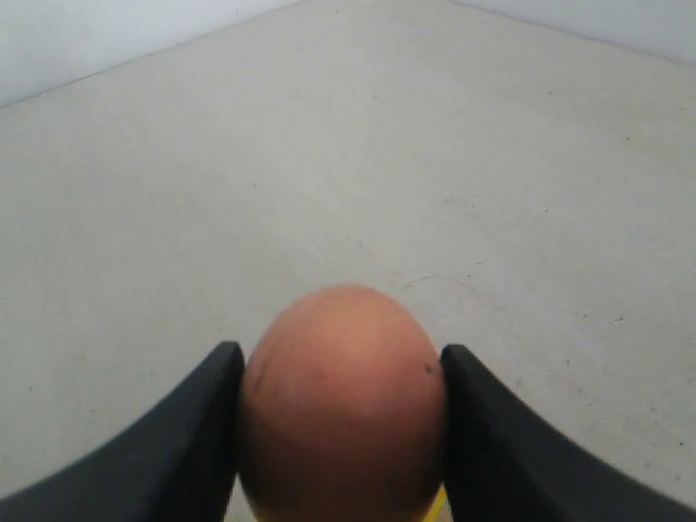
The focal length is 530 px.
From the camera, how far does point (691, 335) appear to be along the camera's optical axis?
0.192 meters

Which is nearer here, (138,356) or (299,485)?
(299,485)

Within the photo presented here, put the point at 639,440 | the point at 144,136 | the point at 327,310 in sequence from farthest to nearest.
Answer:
the point at 144,136, the point at 639,440, the point at 327,310

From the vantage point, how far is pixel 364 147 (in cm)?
33.0

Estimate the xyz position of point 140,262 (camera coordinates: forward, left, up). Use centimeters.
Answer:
(27.8, 10.6, -1.3)

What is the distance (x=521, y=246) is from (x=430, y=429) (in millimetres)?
164

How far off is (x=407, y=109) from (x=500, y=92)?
0.202ft

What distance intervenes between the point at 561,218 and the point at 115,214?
0.805 feet

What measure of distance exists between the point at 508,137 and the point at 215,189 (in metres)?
0.174

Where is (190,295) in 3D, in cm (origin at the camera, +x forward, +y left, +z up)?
(25.3, 7.3, -2.7)

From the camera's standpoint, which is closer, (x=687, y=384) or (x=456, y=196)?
(x=687, y=384)

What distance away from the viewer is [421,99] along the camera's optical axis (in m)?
0.366

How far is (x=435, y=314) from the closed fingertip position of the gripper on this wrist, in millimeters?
105

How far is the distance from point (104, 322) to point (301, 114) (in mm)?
198

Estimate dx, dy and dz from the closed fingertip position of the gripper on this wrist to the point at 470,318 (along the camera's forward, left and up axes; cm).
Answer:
(9.4, -5.0, 0.0)

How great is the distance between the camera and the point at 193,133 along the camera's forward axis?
38.4 cm

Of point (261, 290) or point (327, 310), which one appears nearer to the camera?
point (327, 310)

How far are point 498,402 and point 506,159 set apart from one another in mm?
225

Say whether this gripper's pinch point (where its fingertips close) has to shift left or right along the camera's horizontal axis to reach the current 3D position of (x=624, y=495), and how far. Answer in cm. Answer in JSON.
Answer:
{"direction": "right", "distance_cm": 3.5}

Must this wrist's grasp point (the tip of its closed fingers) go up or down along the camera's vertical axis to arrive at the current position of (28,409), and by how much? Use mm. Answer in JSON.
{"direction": "down", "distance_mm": 37}

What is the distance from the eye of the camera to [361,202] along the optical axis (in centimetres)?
28.7

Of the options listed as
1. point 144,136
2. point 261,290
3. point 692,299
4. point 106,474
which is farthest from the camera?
point 144,136

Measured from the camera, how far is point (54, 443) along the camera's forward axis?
7.96 inches

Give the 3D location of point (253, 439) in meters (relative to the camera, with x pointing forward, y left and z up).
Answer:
(0.091, 0.016, -0.034)

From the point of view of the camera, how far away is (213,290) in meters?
0.252

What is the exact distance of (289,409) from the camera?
8.8 cm

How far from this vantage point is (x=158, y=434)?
80 mm
